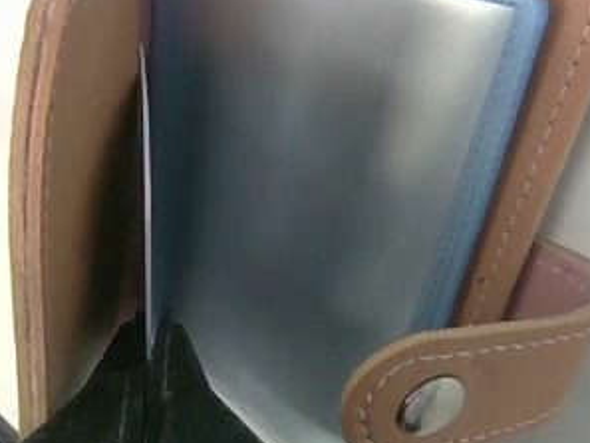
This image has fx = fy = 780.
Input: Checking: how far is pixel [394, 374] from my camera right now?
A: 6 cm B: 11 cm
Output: B
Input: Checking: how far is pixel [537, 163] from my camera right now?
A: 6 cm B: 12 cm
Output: B
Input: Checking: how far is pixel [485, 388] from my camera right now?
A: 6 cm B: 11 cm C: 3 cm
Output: B
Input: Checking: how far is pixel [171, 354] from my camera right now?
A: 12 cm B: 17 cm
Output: A
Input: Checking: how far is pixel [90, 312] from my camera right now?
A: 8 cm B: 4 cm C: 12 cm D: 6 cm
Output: C
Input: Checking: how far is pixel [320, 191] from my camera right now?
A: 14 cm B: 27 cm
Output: A
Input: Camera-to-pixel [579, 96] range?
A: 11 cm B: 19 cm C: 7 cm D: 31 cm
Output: A
